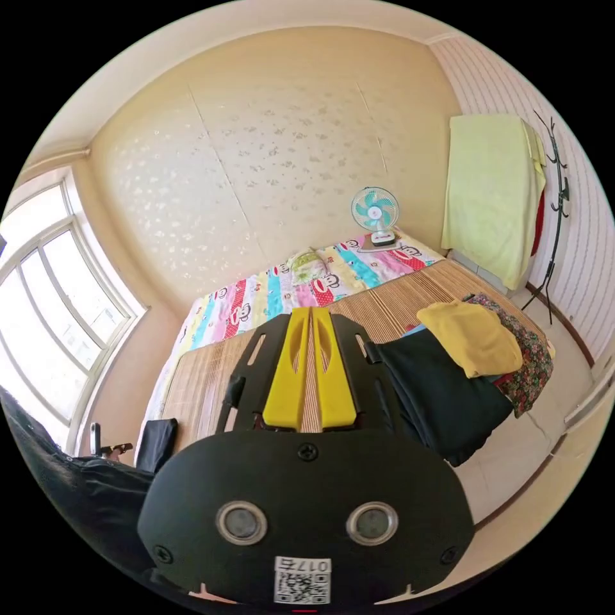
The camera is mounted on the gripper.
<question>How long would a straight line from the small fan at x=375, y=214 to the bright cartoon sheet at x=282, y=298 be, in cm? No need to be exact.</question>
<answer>approx 98 cm</answer>
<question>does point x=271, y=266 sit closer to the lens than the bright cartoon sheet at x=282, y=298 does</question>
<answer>no</answer>
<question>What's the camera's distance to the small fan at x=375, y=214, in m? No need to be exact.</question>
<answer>The camera is 1.23 m from the small fan at x=375, y=214.</answer>
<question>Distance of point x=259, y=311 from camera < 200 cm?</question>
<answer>yes</answer>
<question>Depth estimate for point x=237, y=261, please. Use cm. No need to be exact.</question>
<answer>Looks like 161 cm.</answer>
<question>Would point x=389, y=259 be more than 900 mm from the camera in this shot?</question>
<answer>yes</answer>
